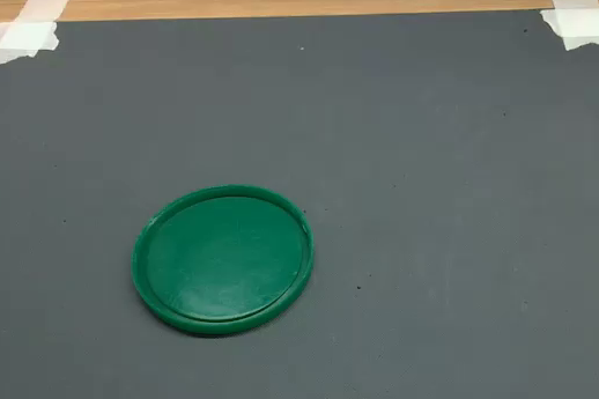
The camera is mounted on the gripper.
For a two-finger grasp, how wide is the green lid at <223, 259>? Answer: That'd be about 3.3 inches.
